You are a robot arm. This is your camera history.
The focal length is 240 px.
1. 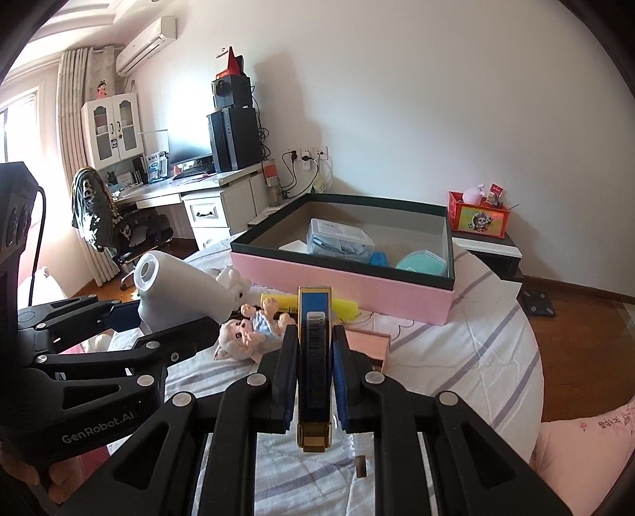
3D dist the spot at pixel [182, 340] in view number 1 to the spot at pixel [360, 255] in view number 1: 261mm
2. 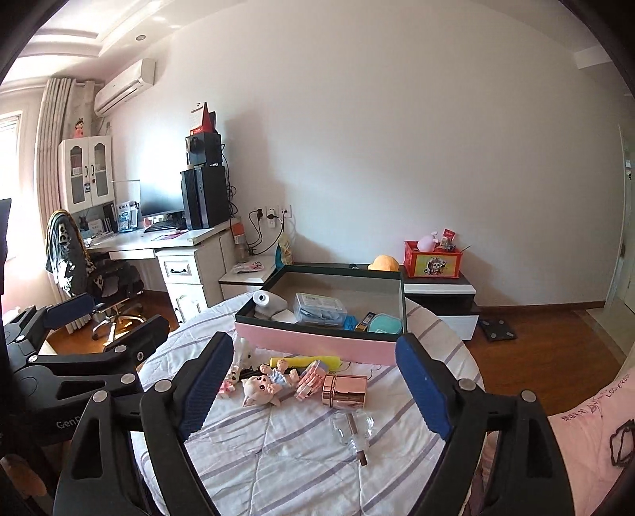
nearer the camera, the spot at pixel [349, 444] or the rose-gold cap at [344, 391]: the spot at pixel [349, 444]
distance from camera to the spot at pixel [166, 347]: 391mm
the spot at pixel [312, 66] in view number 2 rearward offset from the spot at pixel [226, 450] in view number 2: 953mm
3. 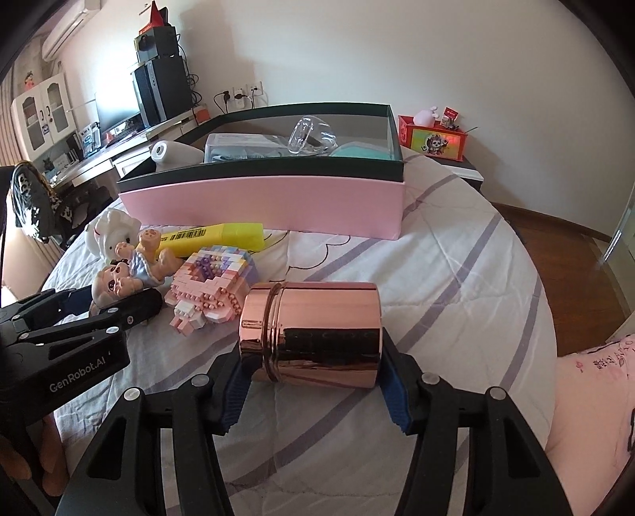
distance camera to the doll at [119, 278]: 123mm
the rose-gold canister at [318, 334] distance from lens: 87mm
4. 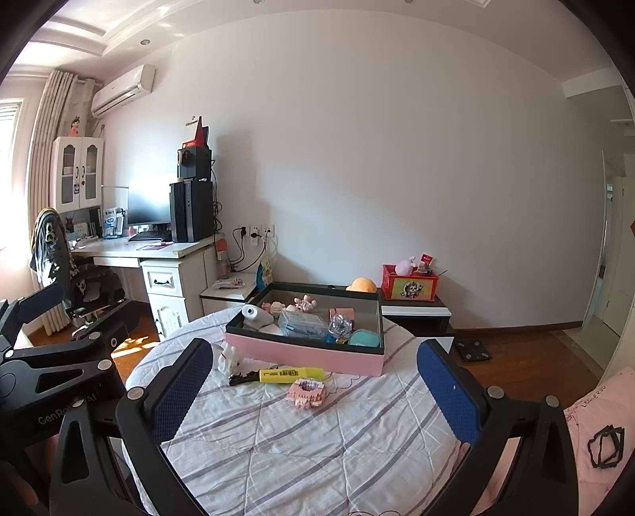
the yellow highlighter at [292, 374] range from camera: 363mm
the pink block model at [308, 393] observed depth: 318mm
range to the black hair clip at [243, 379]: 355mm
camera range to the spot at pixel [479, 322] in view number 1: 225mm
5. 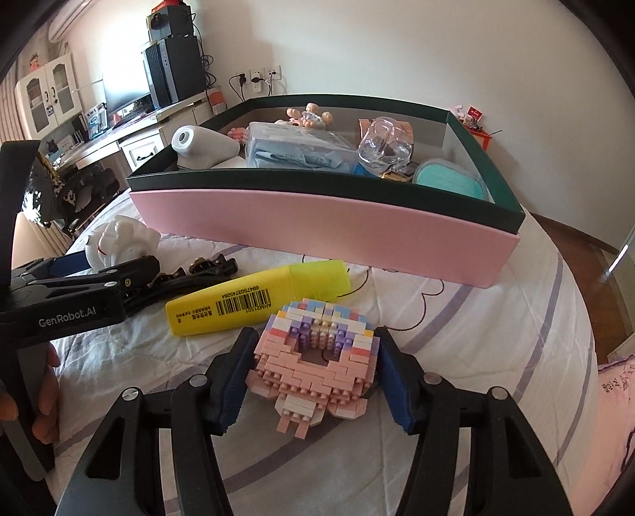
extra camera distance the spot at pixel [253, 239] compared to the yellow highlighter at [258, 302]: 38mm
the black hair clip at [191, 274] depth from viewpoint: 148mm
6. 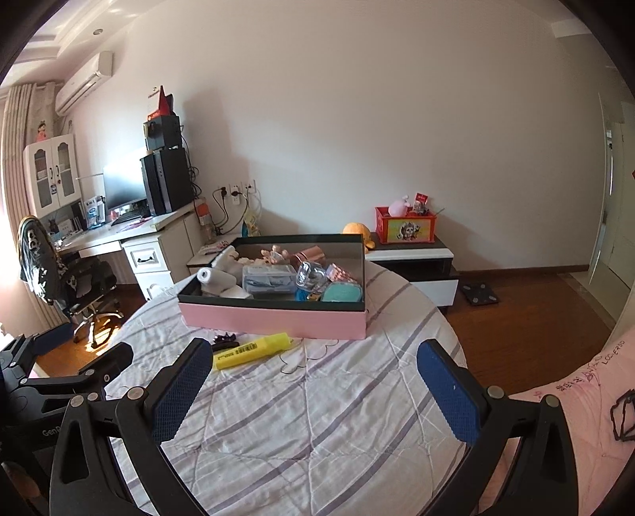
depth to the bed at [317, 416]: 216mm
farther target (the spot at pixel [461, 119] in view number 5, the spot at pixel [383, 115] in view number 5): the spot at pixel [461, 119] in view number 5
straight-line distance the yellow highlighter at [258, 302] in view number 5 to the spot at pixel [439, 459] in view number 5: 106mm
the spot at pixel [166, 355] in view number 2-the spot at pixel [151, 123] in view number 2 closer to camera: the spot at pixel [166, 355] in view number 2
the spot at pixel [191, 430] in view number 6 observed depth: 197mm
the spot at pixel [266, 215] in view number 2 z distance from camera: 1584mm
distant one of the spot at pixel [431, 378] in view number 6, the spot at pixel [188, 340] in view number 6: the spot at pixel [188, 340] in view number 6
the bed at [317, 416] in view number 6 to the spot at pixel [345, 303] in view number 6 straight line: 136mm
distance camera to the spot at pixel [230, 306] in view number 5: 123mm
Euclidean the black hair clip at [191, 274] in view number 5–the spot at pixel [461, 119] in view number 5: 1320mm
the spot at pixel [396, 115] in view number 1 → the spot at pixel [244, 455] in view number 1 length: 1468mm
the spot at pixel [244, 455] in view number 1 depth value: 43mm
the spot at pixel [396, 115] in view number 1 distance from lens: 1094mm
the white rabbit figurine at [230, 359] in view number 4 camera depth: 362mm
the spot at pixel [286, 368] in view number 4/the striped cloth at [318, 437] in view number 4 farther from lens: the spot at pixel [286, 368] in view number 4
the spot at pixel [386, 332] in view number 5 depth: 107mm
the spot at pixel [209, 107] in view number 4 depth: 1394mm
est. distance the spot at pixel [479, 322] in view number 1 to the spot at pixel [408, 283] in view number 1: 103mm
